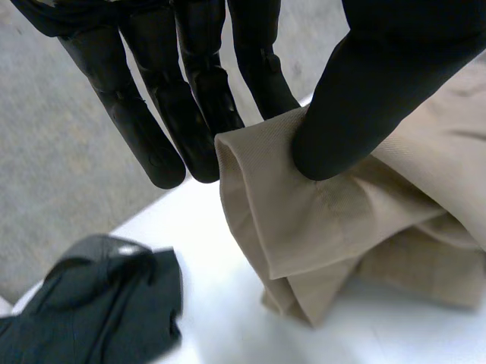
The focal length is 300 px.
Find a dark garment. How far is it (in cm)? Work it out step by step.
Pixel: (107, 306)
Opposite edges: (30, 300), (181, 300)
Apparent size = 181 − 30 = 151 px
Real size ≈ 17.0 cm
Distance = focal length × real size / apparent size = 300 × 17.0 / 151 = 33.8 cm
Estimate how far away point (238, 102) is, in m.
0.679
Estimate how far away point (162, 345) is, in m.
0.280
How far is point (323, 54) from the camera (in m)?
0.742
